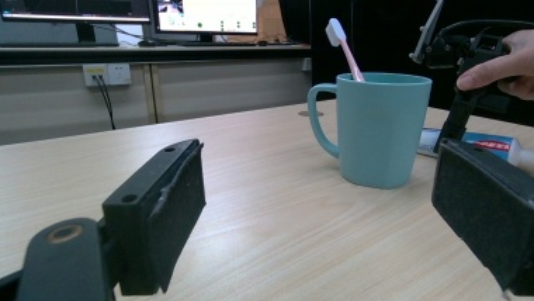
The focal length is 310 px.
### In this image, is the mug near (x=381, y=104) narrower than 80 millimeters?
no

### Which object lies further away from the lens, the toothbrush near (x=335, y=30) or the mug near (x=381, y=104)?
the toothbrush

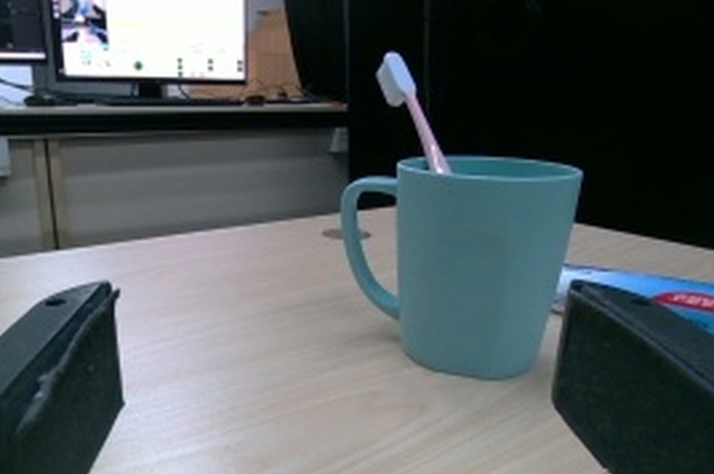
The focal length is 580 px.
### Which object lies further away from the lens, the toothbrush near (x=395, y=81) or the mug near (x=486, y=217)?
the toothbrush

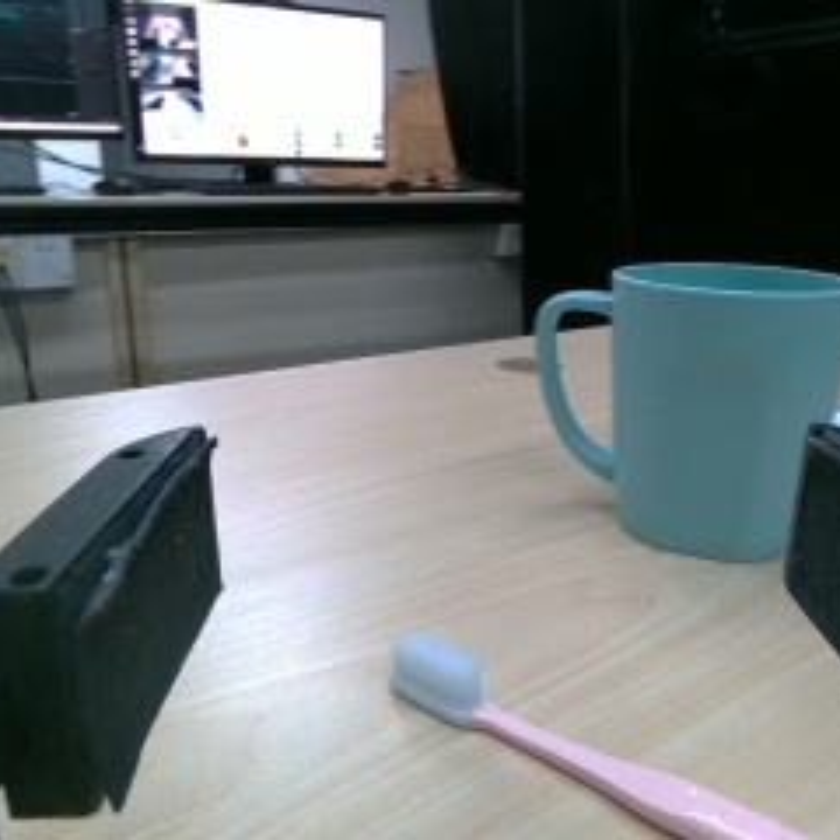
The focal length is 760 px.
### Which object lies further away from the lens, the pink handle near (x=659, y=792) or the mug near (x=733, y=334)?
the mug

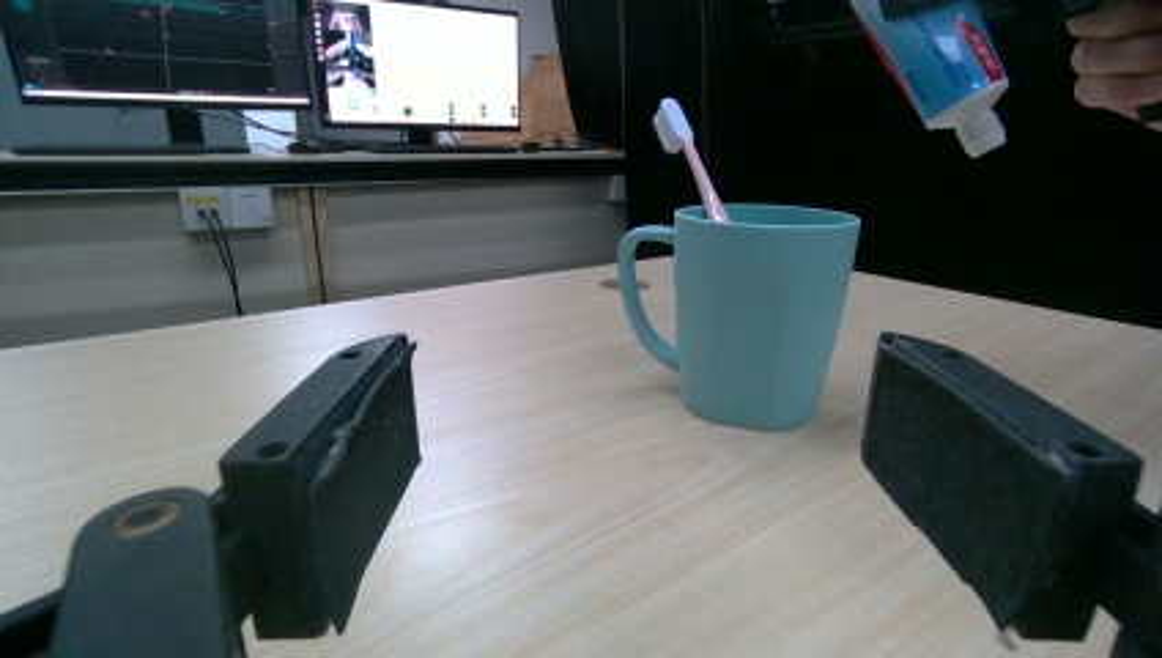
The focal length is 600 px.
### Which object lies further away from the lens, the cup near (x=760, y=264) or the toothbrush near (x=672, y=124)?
the toothbrush

